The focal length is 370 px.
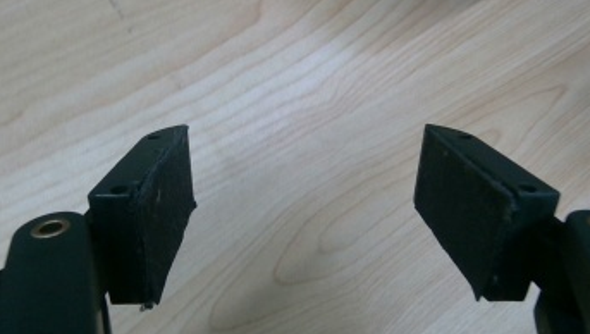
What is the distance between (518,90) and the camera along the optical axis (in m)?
0.191

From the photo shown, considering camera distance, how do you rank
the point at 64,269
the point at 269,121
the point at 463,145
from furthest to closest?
1. the point at 269,121
2. the point at 463,145
3. the point at 64,269

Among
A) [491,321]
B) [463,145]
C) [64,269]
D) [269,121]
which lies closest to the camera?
[64,269]

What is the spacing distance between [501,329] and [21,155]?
21.2cm

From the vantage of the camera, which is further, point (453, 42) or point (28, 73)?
point (453, 42)

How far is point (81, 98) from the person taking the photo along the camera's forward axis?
17.4cm

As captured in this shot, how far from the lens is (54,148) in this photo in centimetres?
16.3

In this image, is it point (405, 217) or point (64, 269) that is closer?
point (64, 269)

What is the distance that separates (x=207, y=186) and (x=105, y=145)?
0.051 meters

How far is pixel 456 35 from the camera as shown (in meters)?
0.204

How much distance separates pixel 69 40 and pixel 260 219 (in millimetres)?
138

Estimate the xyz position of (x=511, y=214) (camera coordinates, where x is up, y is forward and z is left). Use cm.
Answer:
(-0.9, 7.5, -4.2)

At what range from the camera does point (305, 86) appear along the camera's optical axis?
18.4 centimetres

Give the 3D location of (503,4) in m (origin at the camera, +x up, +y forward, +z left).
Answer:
(0.093, 0.215, -0.118)

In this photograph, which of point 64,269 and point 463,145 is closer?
point 64,269

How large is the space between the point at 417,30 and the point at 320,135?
3.37 inches

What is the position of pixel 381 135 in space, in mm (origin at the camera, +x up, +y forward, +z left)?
(15, 176, -40)

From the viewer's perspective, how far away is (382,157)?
172 millimetres

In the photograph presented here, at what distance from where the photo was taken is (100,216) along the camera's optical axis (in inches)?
2.84

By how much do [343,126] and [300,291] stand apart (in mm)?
77

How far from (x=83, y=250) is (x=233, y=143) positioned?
10.9cm

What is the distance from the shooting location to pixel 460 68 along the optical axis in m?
0.195

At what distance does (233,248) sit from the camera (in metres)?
0.151
